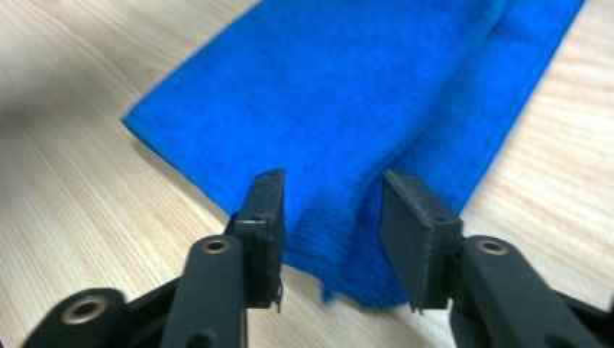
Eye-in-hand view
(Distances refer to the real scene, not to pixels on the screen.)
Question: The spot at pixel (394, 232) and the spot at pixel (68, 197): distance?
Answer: 16.0 centimeters

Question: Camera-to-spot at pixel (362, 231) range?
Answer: 10.5 centimeters

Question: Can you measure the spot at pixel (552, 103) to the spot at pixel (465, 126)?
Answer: 4.9 centimeters

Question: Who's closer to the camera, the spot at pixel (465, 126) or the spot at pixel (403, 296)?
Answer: the spot at pixel (403, 296)

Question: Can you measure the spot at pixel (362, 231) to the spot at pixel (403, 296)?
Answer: 2.5 centimeters

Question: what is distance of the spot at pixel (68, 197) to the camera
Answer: 15.7 centimeters

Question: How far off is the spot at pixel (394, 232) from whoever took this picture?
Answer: 8.7 centimeters

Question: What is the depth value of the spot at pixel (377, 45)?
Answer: 16.8 centimeters

